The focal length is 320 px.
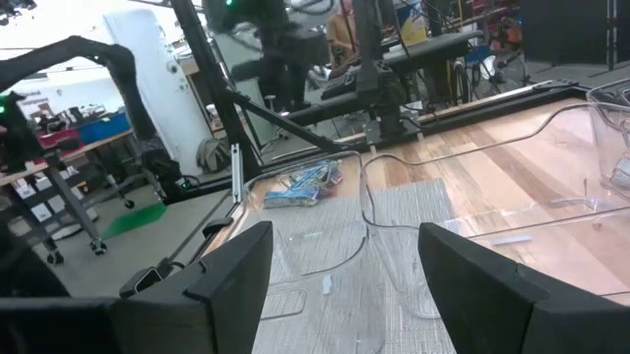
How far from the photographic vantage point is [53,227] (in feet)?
11.190

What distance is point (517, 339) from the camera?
0.062m

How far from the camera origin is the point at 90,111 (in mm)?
3681

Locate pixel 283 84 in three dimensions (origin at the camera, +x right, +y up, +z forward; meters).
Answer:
(-0.055, 0.163, 0.549)

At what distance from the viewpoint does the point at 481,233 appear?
373 millimetres

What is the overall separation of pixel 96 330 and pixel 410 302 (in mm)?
324

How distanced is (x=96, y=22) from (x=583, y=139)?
15.026 feet

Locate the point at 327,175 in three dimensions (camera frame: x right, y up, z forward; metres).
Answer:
(0.024, 0.007, 0.667)

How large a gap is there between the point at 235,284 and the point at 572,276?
333mm

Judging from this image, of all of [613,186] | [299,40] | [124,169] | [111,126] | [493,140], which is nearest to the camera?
[613,186]

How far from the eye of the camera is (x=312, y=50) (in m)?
0.529

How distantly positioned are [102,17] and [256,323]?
467.3 cm

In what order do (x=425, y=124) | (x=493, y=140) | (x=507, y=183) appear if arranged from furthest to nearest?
(x=425, y=124), (x=493, y=140), (x=507, y=183)

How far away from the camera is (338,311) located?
13.31 inches

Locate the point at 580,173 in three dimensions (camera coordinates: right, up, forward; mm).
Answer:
(347, 7, 416)

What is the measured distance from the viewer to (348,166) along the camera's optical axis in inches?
27.94

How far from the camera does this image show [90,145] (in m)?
3.457

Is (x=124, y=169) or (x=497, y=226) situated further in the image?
(x=124, y=169)

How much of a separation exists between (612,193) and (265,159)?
69.9cm

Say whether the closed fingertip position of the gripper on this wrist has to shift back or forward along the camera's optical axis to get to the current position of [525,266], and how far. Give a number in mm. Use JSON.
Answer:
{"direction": "back", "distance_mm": 37}

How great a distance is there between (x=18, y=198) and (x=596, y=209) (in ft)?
14.359

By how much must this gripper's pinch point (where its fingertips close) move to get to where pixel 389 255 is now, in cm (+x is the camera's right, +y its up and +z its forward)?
(7.9, -7.5, 28.3)

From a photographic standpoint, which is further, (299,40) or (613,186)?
(299,40)

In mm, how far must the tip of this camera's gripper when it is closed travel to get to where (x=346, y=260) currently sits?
314

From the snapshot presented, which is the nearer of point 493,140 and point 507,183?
point 507,183

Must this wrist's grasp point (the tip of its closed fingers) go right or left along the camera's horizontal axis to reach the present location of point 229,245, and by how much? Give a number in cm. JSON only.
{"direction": "left", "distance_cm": 3.3}

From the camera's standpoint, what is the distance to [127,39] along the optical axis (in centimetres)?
377.5
